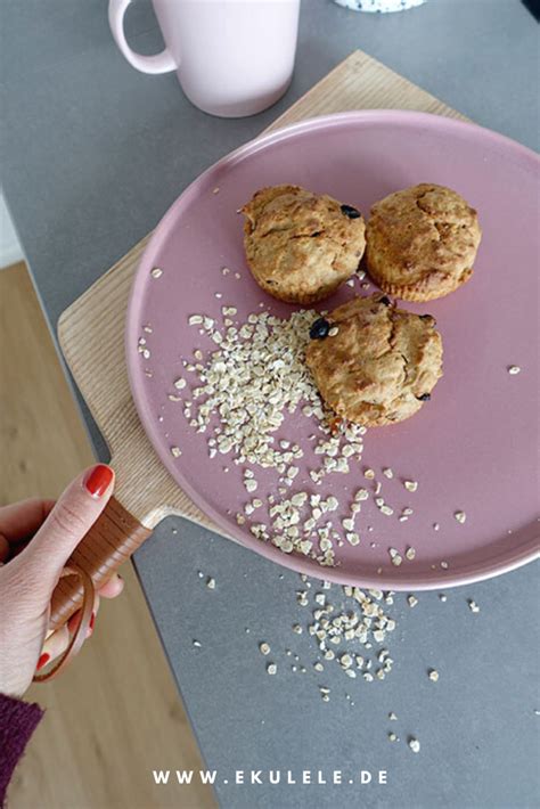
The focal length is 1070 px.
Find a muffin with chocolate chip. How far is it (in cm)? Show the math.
Position in the image: (375, 360)
Opposite edges: (308, 346), (441, 374)
Size in the image = √((441 - 308)² + (374 - 346)²) = 136 px
Actual size ≈ 7.2 cm
Distance from the camera = focal length · actual size / size in the image = 1070 · 7.2 / 136 = 56.6 cm
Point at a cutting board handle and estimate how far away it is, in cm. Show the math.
Position in the image: (91, 572)
Opposite edges: (37, 681), (125, 508)
Size in the image = √((125 - 37)² + (681 - 508)²) = 194 px
Actual size ≈ 10.0 cm
Distance from the camera = focal length · actual size / size in the image = 1070 · 10.0 / 194 = 55.2 cm
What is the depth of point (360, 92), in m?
0.678
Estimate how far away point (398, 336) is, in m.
0.570
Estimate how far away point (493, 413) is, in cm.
58.7
